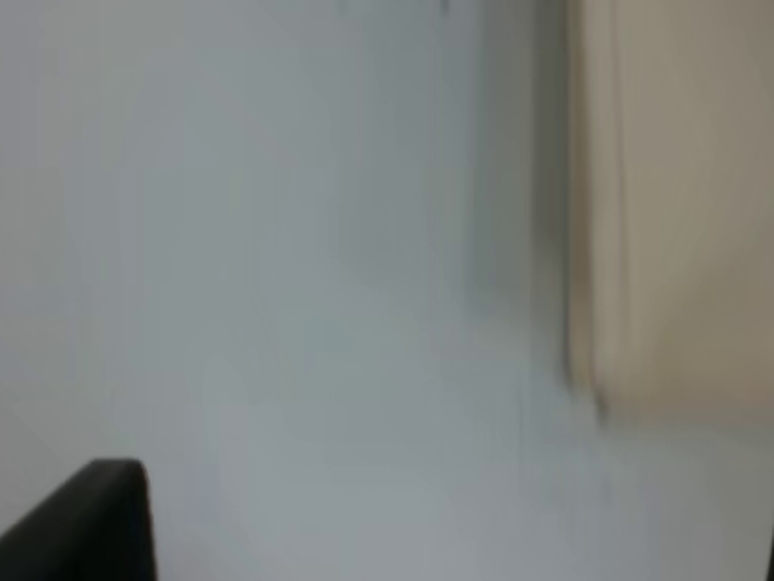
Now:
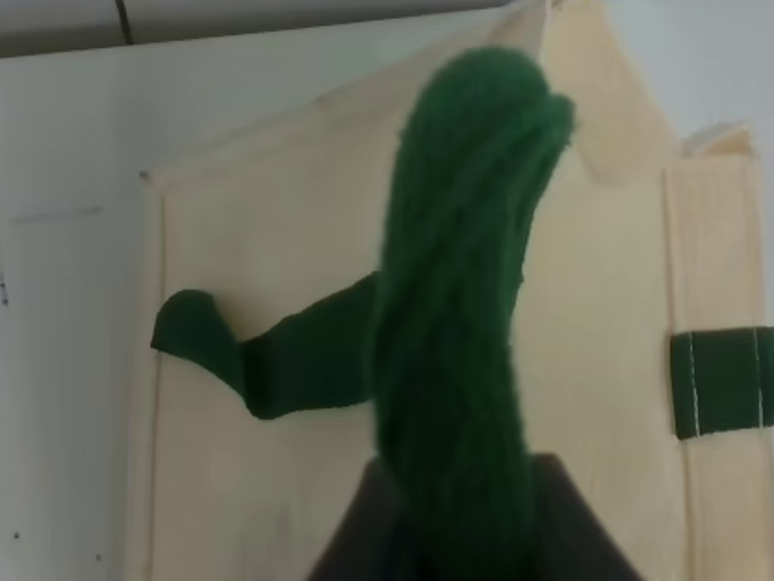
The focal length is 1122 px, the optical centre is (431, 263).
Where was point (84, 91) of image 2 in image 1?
out of view
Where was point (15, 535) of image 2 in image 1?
out of view
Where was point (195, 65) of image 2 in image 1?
out of view
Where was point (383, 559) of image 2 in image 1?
on the gripper
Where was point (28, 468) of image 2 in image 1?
out of view
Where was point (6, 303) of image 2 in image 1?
out of view
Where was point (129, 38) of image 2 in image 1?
out of view
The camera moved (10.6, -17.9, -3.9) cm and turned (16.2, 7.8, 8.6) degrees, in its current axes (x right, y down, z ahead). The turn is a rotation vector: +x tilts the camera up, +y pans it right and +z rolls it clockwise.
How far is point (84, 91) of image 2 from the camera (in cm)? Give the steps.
Same point in image 1: out of view, so can't triangulate
Depth ≈ 50.4 cm
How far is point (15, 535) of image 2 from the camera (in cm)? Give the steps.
Same point in image 1: out of view, so can't triangulate
Depth ≈ 45.0 cm
